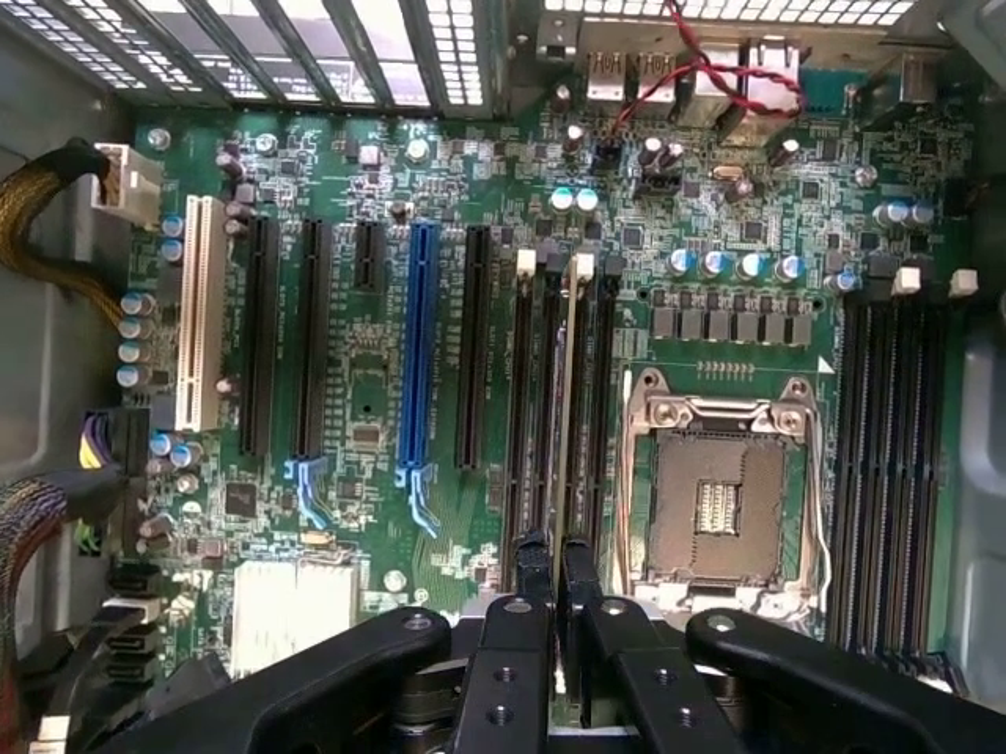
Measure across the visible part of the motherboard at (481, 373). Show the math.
Actual span ≈ 31.4 cm
Endpoints: (125, 386), (954, 358)
Apparent span = √((954 − 125)² + (386 − 358)²) = 829 px
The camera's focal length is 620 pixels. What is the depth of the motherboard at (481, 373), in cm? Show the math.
Depth = focal length × actual span / apparent span = 620 × 31.4 / 829 = 23.5 cm
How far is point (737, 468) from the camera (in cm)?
23.1
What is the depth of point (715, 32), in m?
0.20
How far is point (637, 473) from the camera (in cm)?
23.3
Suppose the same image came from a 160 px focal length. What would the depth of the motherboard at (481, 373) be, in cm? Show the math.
Depth = focal length × actual span / apparent span = 160 × 31.4 / 829 = 6.1 cm
